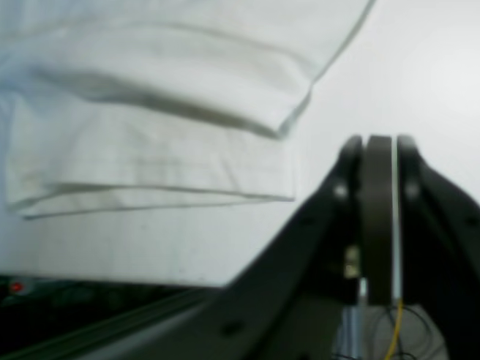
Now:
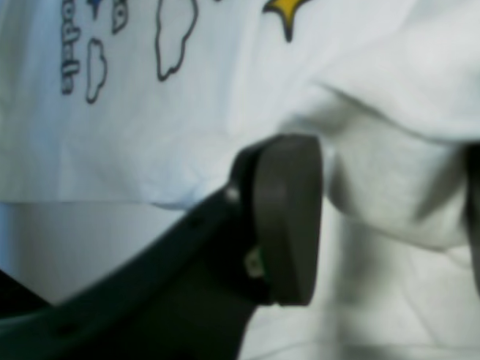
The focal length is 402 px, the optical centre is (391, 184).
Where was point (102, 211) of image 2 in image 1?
out of view
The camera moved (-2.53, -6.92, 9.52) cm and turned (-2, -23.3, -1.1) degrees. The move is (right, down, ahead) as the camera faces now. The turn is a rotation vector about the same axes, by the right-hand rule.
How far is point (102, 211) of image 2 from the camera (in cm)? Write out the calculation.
Match in image 1: out of view, so can't triangulate
Depth by eye ≈ 27.6 cm
